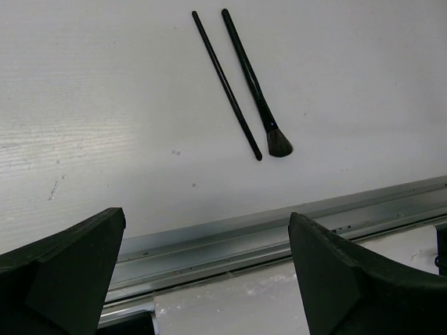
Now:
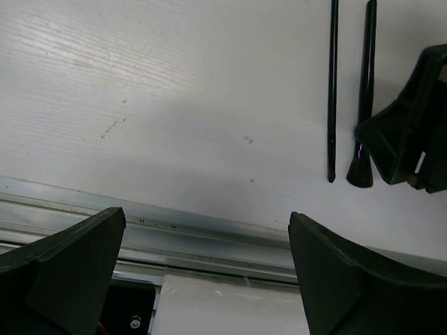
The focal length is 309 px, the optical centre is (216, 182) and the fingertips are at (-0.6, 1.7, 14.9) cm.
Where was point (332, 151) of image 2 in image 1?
[249, 134]
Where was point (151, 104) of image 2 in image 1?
[81, 155]
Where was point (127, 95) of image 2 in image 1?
[58, 155]
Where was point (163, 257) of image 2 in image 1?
[147, 284]
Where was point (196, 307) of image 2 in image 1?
[194, 315]
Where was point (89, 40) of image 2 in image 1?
[7, 123]
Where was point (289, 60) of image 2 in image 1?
[181, 77]
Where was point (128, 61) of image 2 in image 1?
[48, 128]
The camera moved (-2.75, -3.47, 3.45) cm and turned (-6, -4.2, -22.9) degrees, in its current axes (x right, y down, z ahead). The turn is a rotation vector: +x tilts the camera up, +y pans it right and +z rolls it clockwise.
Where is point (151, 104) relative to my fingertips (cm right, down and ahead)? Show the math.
In image 1: (81, 155)
Lens distortion: small
With the camera's turn undone = (81, 155) rotated by (6, 4.2, 22.9) degrees = (131, 78)
Parallax in y = 78 - 104 = -26 px
Pixels from centre = 78 - 182 = -104 px
Depth = (focal length * move down - pixels from centre * move ahead) / parallax = (309 * (-3.47) - (-104) * 3.45) / (-26) = (-1072.23 - (-358.8)) / (-26) = -713.43 / (-26) = 27.4 cm
Right of the camera = (x - centre x) * depth / focal length = (151 - 216) * 27.4 / 309 = -5.8 cm
Down from the camera = (y - centre y) * depth / focal length = (104 - 182) * 27.4 / 309 = -6.9 cm
Offset = (right, down, depth) - fingertips = (-5.8, -6.9, 27.4) - (-0.6, 1.7, 14.9) = (-5.2, -8.6, 12.5) cm
Between the fingers? no
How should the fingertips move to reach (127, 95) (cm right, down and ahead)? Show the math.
In image 1: (58, 155)
Lens distortion: small
With the camera's turn undone = (58, 155) rotated by (6, 4.2, 22.9) degrees = (110, 69)
Parallax in y = 69 - 95 = -26 px
Pixels from centre = 69 - 182 = -113 px
Depth = (focal length * move down - pixels from centre * move ahead) / parallax = (309 * (-3.47) - (-113) * 3.45) / (-26) = (-1072.23 - (-389.85)) / (-26) = -682.38 / (-26) = 26.2 cm
Right of the camera = (x - centre x) * depth / focal length = (127 - 216) * 26.2 / 309 = -7.5 cm
Down from the camera = (y - centre y) * depth / focal length = (95 - 182) * 26.2 / 309 = -7.4 cm
Offset = (right, down, depth) - fingertips = (-7.5, -7.4, 26.2) - (-0.6, 1.7, 14.9) = (-6.9, -9.1, 11.3) cm
Between the fingers? no
